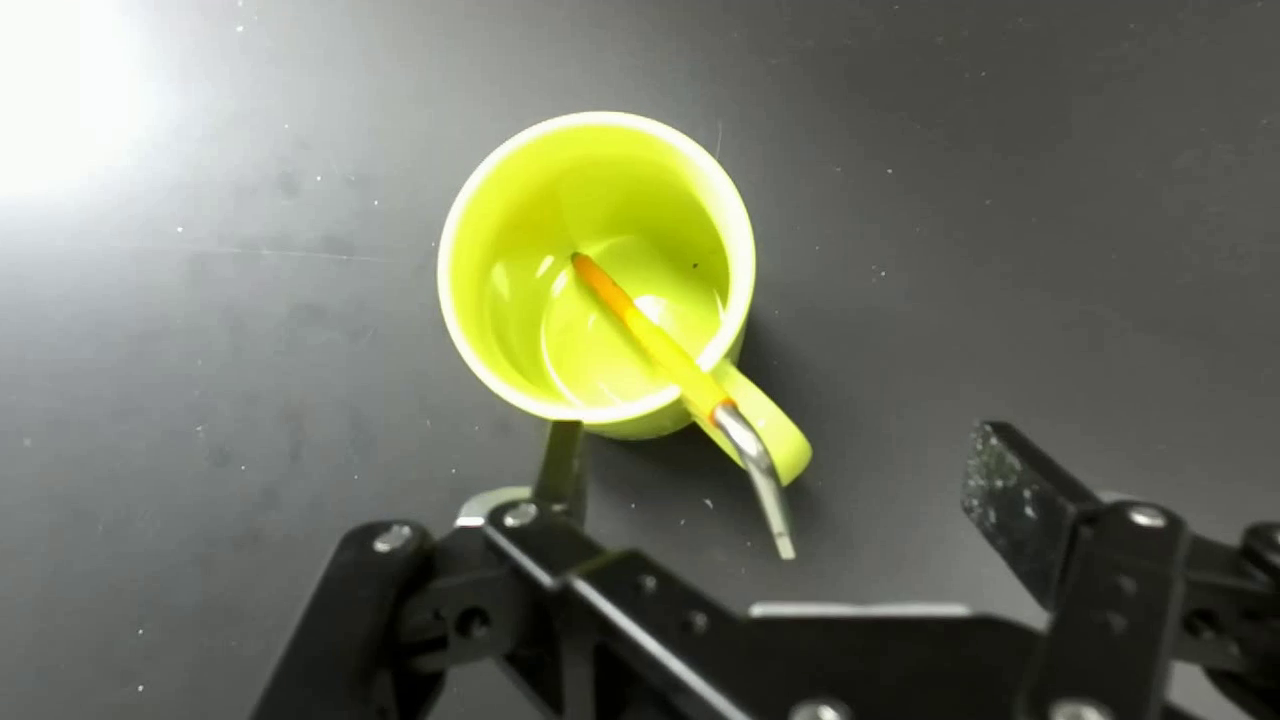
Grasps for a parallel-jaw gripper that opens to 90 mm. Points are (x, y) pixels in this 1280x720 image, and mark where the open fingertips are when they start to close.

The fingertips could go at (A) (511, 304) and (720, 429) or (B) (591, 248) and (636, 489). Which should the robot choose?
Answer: B

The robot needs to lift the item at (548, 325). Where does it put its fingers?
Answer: [[467, 381], [767, 343]]

